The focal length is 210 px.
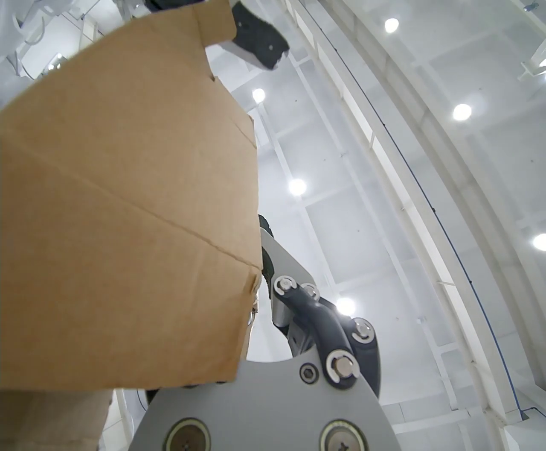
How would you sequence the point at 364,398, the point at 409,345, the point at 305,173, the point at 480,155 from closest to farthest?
the point at 364,398, the point at 480,155, the point at 409,345, the point at 305,173

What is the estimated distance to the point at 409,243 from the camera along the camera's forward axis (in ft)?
14.219

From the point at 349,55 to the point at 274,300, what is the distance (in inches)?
246.99

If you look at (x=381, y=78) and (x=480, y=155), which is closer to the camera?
(x=480, y=155)

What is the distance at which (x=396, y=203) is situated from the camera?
172.12 inches

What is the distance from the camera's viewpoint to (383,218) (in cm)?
456.2

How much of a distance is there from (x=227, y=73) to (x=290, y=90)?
1.974 metres

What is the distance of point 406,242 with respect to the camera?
435.0 cm

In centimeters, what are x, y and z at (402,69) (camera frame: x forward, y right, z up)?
(378.7, 270.0, 317.7)

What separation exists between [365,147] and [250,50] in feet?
17.488

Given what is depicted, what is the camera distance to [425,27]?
351.1 cm

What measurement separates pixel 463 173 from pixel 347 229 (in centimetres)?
240.1

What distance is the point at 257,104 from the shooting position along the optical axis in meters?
5.809

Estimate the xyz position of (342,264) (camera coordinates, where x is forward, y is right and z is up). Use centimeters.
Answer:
(476.7, 179.0, -78.5)

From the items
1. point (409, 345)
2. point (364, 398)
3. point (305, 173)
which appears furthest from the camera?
point (305, 173)

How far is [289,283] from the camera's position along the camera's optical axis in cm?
8.9

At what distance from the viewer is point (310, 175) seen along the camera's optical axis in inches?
210.84

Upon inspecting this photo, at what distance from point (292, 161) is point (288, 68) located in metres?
2.739

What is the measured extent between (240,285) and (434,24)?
20.081ft

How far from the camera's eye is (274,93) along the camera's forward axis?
5751 mm

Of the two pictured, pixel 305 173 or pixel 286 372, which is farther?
pixel 305 173

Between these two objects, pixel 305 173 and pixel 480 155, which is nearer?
pixel 480 155

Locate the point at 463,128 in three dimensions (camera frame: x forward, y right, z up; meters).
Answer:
(3.535, 3.704, 1.912)
